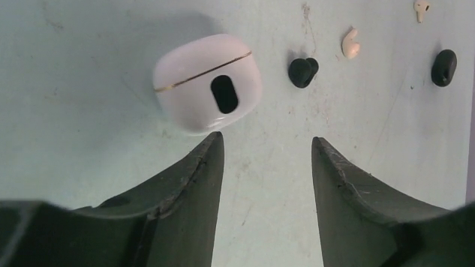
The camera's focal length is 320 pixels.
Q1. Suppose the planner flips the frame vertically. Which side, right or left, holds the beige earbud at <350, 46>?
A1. Right.

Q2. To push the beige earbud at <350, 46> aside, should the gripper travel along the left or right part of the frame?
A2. Right.

